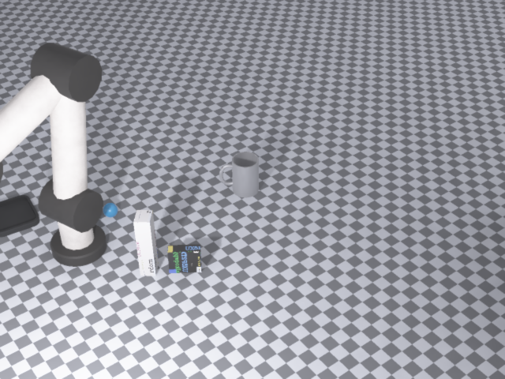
Please verify whether the lens is less than 3 meters from the box located at <146, 242>. Write 1 for yes and 0 for no.
1
Find the distance between the ball located at <110, 210> and the camera.
2.06 meters.
What is the true 3D distance from the ball located at <110, 210> to the mug located at <243, 174>?
0.38 meters.
Which has more distance from the camera: pixel <127, 81> or the mug located at <243, 174>?
Pixel <127, 81>.
Is pixel <374, 16> less than 2 meters away from where the picture was taken? Write 1 for yes and 0 for no.
0
Find the distance between pixel <7, 241> and the camera.
2.01 meters.
I need the actual distance from the box located at <146, 242> to pixel <87, 109>, not the on-screen one.
0.84 meters.
